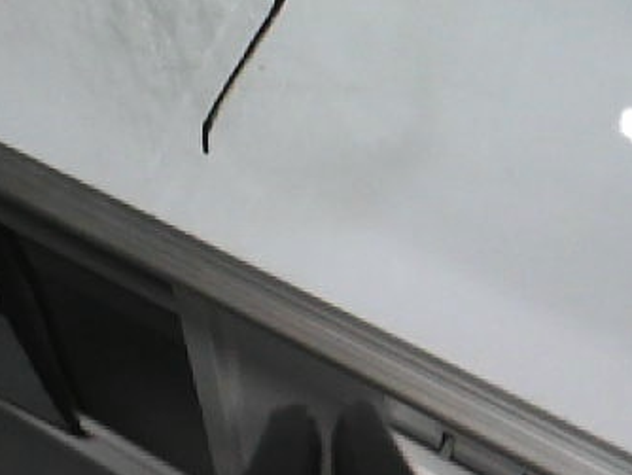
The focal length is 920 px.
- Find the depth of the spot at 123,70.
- The distance from the camera to the spot at 123,70 is 0.353 metres.
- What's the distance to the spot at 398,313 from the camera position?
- The camera is separated from the spot at 398,313 by 0.320 metres.
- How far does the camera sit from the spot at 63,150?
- From the viewpoint of this photo, the spot at 63,150 is 0.370 metres away.
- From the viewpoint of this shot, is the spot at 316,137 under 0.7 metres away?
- Yes
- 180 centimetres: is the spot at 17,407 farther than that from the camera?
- No
